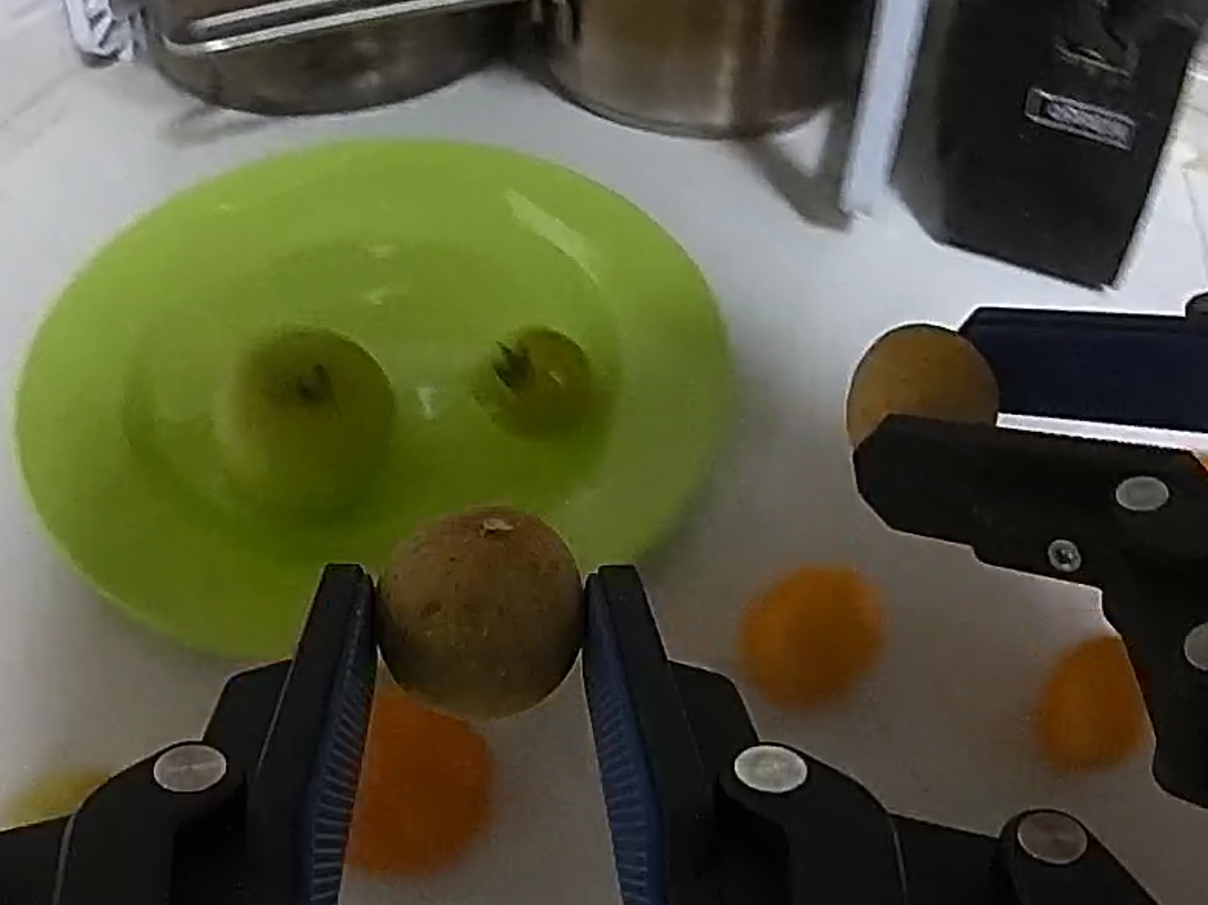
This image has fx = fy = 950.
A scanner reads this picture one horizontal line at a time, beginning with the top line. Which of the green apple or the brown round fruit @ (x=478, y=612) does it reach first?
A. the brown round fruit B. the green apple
B.
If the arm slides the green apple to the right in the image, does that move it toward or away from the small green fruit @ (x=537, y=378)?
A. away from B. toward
B.
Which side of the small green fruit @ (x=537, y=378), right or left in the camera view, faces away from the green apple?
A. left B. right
B.
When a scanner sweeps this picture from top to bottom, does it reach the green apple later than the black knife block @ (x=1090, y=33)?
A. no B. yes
B.
